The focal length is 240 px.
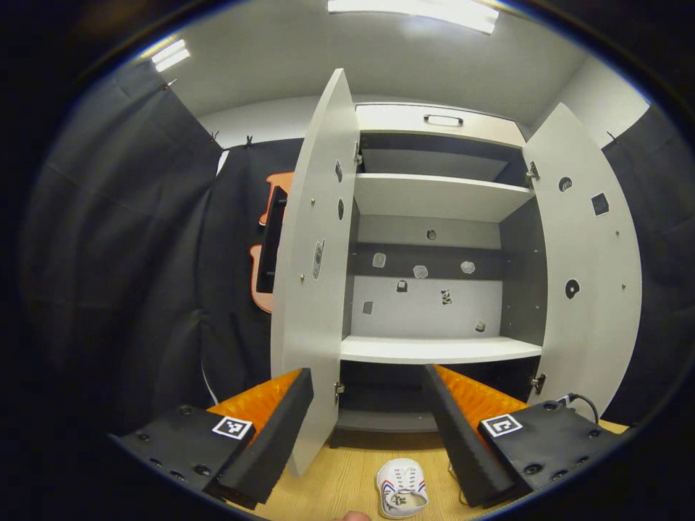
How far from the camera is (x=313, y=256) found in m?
0.272

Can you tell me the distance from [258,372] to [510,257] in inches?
44.60

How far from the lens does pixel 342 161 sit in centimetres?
37.8

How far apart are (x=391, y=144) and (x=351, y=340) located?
0.622 m

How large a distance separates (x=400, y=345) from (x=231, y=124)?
6.729ft

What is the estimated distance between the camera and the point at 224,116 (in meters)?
1.477

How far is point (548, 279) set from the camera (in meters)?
0.355

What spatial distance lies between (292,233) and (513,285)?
0.609 meters

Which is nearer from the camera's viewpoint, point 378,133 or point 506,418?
point 506,418

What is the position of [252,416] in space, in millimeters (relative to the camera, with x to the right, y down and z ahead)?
(-48, 83, 79)

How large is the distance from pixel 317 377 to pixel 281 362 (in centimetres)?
12.1

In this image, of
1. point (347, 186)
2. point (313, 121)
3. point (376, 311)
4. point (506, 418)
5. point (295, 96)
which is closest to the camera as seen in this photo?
point (506, 418)

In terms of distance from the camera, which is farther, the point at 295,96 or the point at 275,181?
the point at 295,96

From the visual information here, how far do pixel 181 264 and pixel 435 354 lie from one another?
98.1cm

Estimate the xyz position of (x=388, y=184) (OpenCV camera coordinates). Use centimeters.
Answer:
(9.6, -20.9, 52.7)

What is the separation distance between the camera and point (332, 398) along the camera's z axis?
1.206ft

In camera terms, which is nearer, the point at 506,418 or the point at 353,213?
the point at 506,418

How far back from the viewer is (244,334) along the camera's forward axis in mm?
936

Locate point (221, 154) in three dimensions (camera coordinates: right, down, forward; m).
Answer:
(-0.768, -0.716, 1.101)

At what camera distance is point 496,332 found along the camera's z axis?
0.581 meters

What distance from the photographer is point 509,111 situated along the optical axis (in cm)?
131.3

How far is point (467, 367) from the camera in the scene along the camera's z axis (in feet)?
1.923

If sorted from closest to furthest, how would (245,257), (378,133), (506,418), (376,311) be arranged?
1. (506,418)
2. (378,133)
3. (376,311)
4. (245,257)
